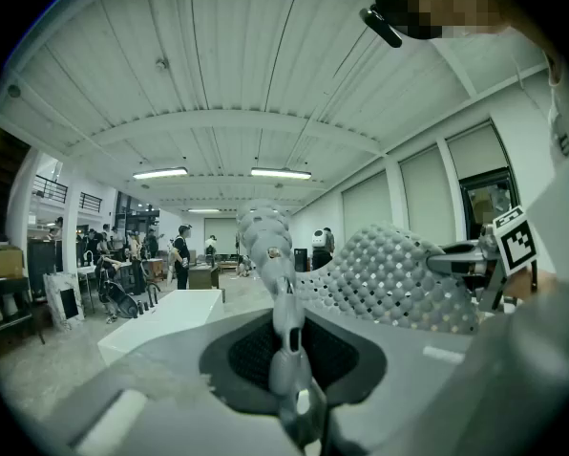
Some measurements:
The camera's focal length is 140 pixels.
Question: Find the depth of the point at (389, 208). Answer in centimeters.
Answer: ~229.9 centimeters

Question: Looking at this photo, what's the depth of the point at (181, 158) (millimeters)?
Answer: ~2227 millimeters

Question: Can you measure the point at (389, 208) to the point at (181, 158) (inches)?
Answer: ~154.8 inches

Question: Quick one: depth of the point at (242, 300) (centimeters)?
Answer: ~277.5 centimeters

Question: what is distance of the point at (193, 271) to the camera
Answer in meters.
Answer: ~2.380 meters

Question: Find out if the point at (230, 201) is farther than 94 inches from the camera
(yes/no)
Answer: Yes

